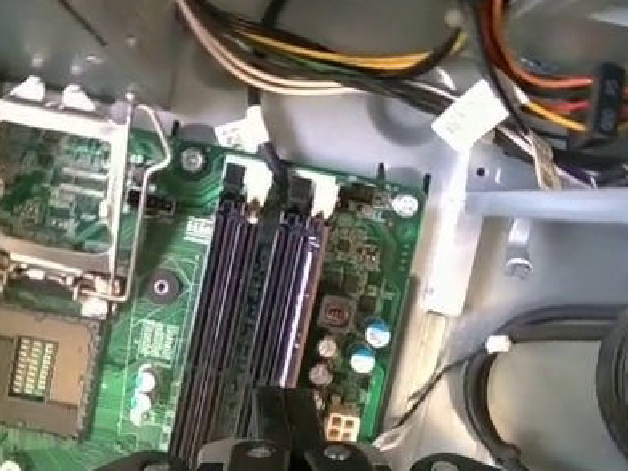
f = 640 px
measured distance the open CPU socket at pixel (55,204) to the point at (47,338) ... 2 in.
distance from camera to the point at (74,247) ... 8 in.
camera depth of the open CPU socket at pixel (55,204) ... 8 in.
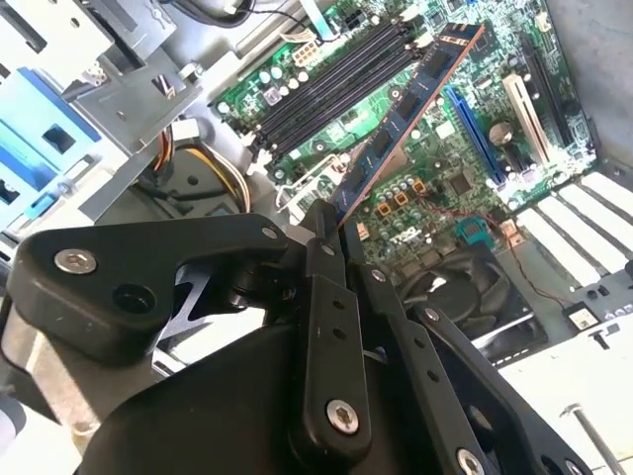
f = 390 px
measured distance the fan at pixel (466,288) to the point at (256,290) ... 9 in.
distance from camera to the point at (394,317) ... 4 in.
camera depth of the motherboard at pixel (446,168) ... 14 in.
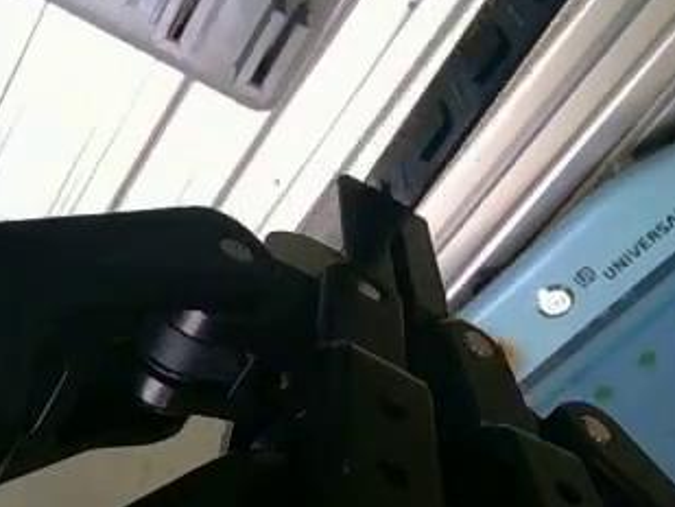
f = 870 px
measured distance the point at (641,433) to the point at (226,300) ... 16 in.
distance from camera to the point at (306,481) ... 3 in.
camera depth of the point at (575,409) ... 5 in.
